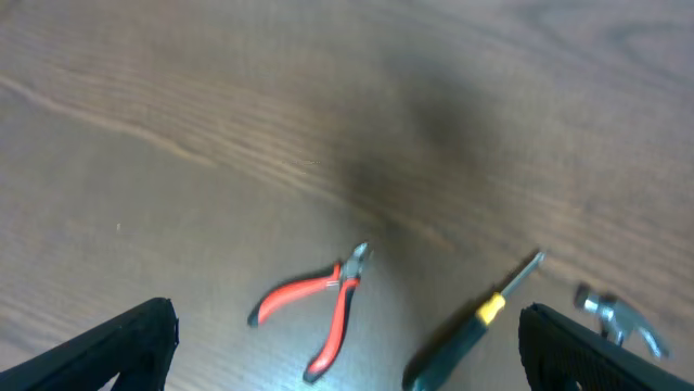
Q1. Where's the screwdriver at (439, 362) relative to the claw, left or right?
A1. Looks like right.

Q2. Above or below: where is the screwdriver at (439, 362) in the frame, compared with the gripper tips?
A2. In the frame, the screwdriver at (439, 362) is below the gripper tips.

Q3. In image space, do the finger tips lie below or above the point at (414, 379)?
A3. The finger tips appear above the point at (414, 379) in the image.

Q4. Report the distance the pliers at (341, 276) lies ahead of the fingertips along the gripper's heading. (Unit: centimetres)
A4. Close to 15.2cm.

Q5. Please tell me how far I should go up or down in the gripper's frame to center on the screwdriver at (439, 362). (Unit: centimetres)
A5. The gripper should go 14.8cm down.

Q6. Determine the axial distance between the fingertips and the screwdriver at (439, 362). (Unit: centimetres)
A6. 10.5cm ahead.

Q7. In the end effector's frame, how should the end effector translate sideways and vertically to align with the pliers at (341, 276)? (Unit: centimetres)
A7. Go 0.6cm left and 10.7cm down.

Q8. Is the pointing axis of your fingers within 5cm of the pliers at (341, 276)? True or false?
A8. false

